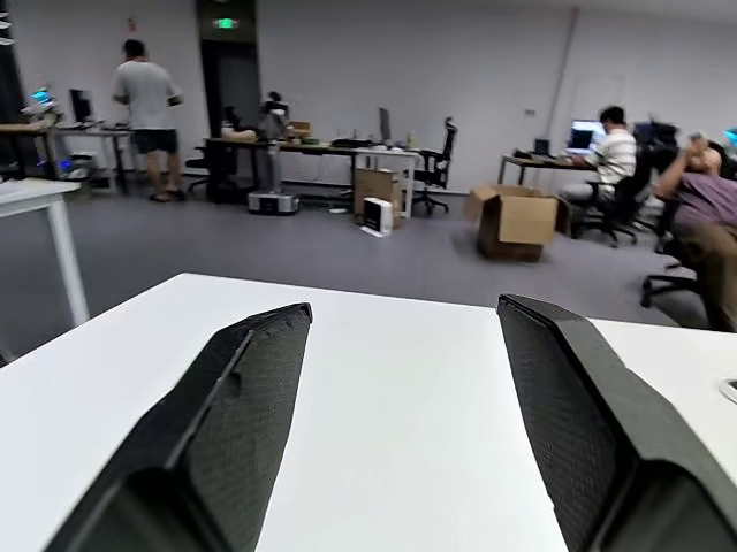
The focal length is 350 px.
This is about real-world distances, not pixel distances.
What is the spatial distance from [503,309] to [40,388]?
424mm

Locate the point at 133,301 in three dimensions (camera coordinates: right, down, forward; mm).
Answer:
(-349, 9, 490)

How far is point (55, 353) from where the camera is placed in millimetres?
370

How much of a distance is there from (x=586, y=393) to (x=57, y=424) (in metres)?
0.39

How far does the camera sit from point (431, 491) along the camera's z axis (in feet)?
0.83

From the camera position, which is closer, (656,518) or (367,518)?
(656,518)

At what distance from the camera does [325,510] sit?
0.24 m

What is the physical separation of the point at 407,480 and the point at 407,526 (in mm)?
32

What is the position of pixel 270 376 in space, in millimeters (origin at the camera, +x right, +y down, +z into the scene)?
(-25, 18, 77)

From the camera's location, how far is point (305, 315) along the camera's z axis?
0.330ft

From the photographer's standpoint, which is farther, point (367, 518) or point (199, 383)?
point (367, 518)

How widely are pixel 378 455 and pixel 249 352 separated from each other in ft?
0.78

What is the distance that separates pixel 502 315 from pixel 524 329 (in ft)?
0.06

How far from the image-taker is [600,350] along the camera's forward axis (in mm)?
66

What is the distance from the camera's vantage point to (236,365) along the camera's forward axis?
0.213 feet

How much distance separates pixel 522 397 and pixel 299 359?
5.9cm

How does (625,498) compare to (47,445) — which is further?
(47,445)

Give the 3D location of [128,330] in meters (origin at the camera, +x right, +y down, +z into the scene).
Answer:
(-0.303, 0.042, 0.418)

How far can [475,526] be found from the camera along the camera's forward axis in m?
0.23

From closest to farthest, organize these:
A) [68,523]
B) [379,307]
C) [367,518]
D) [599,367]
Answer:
[68,523], [599,367], [367,518], [379,307]

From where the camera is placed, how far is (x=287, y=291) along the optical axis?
55.1cm

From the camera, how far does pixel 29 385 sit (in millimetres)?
323

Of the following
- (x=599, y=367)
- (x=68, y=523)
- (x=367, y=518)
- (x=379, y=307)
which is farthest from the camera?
(x=379, y=307)
